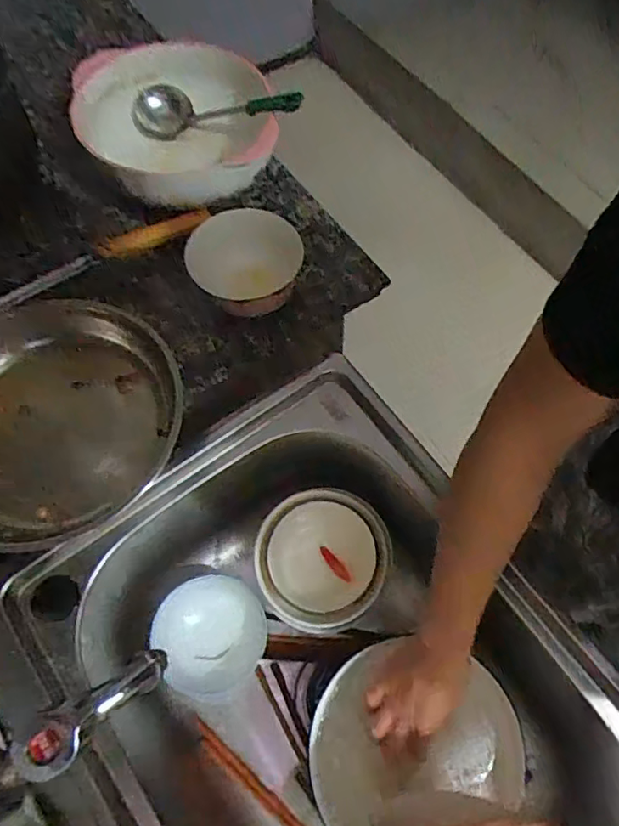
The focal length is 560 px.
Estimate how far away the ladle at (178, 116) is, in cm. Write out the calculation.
Edges: (132, 106), (301, 106)
Physical span ≈ 18.9 cm
Span in pixels = 301 - 132 = 169 px
Distance = focal length × physical span / span in pixels = 560 × 18.9 / 169 = 62.6 cm
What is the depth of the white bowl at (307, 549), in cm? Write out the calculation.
Edges: (322, 488), (322, 634)
Physical span ≈ 15.8 cm
Span in pixels = 634 - 488 = 146 px
Distance = focal length × physical span / span in pixels = 560 × 15.8 / 146 = 60.6 cm
